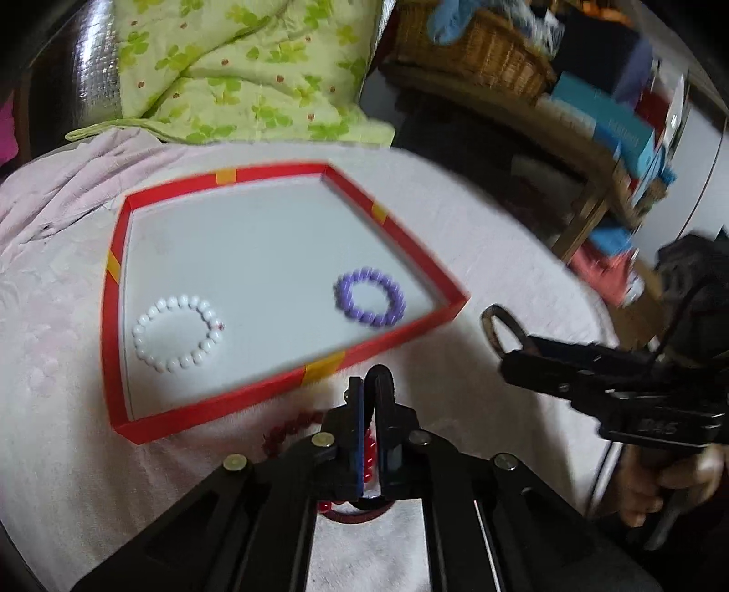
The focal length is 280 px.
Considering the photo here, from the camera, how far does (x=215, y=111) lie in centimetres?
44.8

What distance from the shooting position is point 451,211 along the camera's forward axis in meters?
0.421

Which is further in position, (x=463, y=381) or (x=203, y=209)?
(x=203, y=209)

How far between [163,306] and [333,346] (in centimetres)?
12.8

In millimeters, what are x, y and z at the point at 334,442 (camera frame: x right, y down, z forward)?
(-9, 39, 77)

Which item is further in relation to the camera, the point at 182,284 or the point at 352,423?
the point at 182,284

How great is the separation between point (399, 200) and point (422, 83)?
1.838 ft

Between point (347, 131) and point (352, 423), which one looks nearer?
point (352, 423)

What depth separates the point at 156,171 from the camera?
1.041ft

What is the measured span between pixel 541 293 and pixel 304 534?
398 millimetres

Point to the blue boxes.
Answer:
(610, 122)

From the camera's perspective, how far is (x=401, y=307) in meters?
0.224

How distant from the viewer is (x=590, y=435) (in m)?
0.194

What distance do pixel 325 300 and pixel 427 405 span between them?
0.107 metres

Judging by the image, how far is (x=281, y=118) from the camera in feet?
1.736

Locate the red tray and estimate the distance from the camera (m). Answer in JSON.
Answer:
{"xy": [387, 339], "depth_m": 0.177}

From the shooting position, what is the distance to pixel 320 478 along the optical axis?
68 mm

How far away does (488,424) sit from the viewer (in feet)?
0.592

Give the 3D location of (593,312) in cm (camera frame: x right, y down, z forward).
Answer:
(40.9, -0.2, 37.5)
